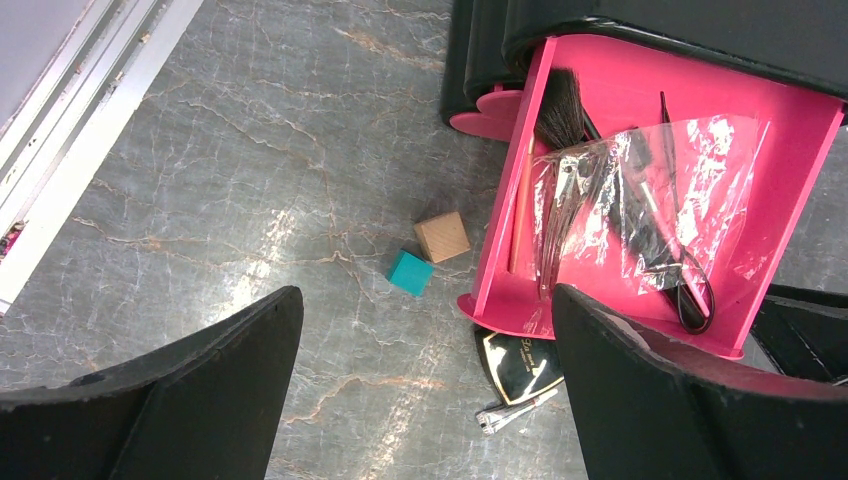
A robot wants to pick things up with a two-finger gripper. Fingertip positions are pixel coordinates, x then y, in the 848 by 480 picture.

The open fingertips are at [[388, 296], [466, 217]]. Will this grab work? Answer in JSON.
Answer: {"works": true}

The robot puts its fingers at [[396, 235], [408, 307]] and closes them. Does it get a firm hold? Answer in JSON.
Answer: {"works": true}

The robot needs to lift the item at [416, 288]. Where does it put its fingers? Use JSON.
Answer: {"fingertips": [[396, 222], [444, 274]]}

